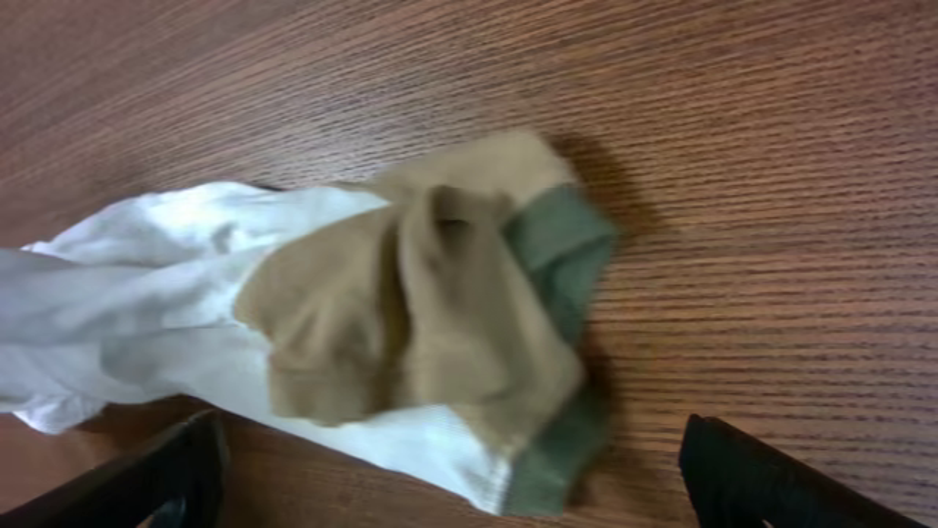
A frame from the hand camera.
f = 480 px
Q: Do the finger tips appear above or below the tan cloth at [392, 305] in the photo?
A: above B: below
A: B
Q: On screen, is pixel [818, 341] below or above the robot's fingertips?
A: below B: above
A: B
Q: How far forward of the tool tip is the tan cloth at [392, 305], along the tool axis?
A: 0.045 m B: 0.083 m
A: A
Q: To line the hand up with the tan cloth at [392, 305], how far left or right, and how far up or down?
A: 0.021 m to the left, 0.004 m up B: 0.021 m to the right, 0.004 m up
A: A
